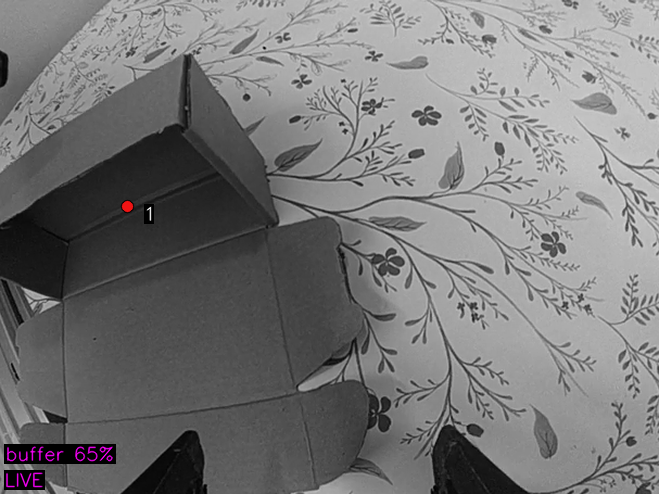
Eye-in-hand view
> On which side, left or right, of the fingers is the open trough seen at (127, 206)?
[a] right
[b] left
b
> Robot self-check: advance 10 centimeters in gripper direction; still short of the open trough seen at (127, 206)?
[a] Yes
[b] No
a
